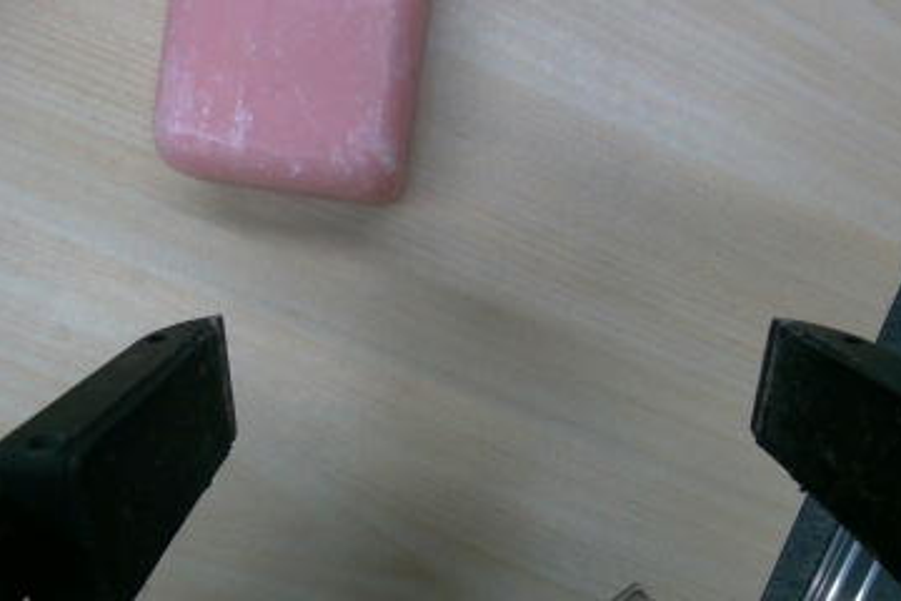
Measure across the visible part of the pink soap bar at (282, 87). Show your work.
True span ≈ 5.1 cm
Endpoints: (162, 73), (410, 103)
Span in pixels = sqrt((410 - 162)^2 + (103 - 73)^2) = 250 px
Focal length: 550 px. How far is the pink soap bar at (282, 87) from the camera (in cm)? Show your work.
Distance from the camera = focal length * true span / span in pixels = 550 * 5.1 / 250 = 11.2 cm
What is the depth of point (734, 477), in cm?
15.0
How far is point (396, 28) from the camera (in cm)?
11.1
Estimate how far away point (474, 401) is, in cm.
14.6
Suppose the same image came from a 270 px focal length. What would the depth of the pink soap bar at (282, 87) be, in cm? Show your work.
Distance from the camera = focal length * true span / span in pixels = 270 * 5.1 / 250 = 5.5 cm
